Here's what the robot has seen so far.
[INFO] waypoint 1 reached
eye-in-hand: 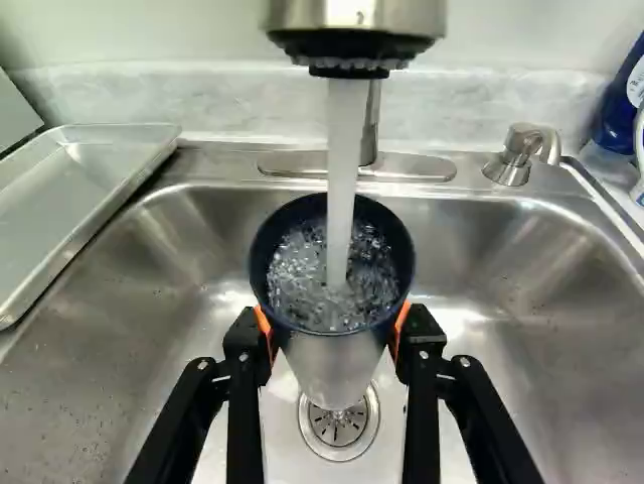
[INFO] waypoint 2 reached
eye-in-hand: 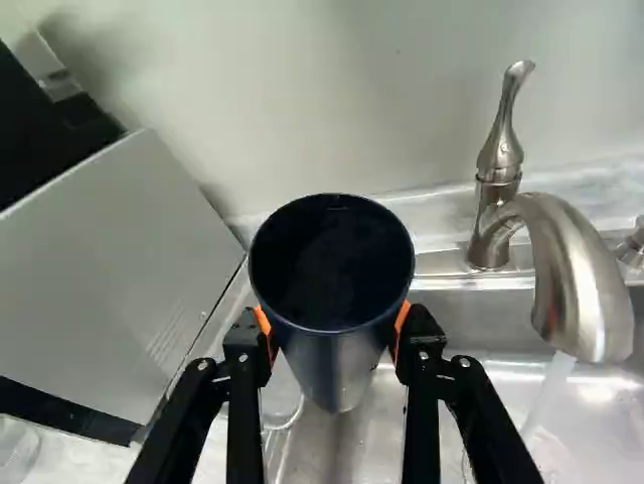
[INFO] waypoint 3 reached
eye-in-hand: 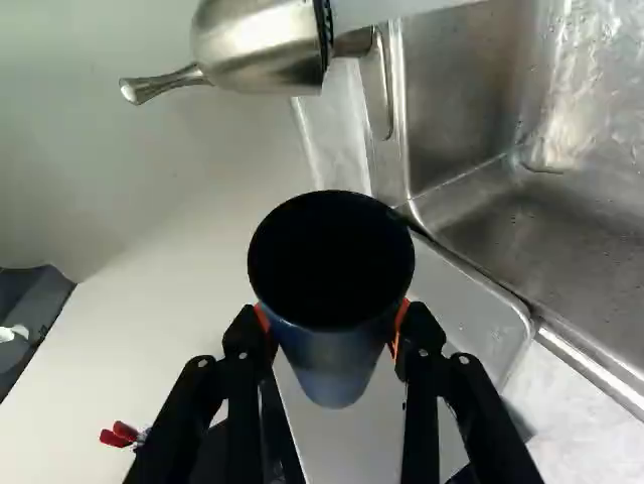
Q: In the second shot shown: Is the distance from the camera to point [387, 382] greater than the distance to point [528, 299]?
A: yes
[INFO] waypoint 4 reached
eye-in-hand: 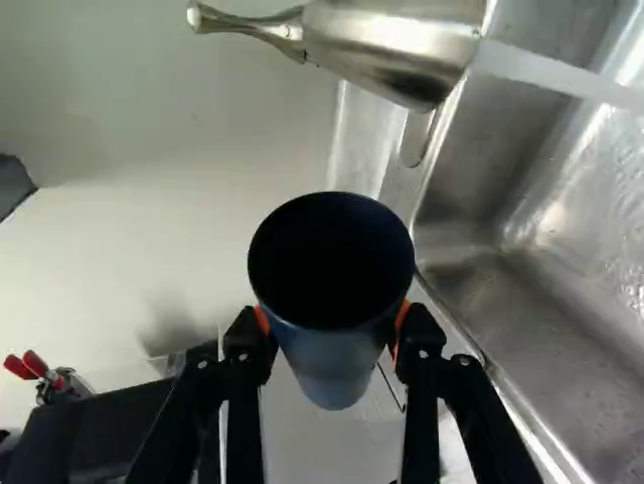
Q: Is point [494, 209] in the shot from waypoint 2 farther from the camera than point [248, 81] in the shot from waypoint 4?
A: no
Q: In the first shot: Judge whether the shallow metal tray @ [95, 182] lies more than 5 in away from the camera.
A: yes
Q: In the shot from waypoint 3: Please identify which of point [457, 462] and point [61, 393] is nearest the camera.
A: point [457, 462]
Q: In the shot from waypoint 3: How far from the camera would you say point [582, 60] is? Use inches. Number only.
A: 10.8
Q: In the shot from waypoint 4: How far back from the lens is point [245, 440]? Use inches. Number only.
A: 3.5
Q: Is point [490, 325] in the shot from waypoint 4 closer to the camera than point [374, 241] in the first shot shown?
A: no
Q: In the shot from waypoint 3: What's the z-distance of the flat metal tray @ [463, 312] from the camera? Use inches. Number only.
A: 14.4
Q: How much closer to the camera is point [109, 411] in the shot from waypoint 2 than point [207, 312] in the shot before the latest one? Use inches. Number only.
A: 8.4
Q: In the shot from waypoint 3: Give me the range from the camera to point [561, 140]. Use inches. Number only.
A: 12.9
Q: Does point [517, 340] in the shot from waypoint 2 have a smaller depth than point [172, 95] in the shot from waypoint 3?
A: no
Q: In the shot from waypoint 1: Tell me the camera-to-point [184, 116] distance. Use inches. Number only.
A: 14.4
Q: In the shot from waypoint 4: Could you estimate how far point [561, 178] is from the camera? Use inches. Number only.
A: 13.9
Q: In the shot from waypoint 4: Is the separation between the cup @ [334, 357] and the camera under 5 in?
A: yes
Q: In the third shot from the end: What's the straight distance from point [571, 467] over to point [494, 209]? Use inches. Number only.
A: 16.3
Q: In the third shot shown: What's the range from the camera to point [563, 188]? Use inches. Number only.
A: 13.2
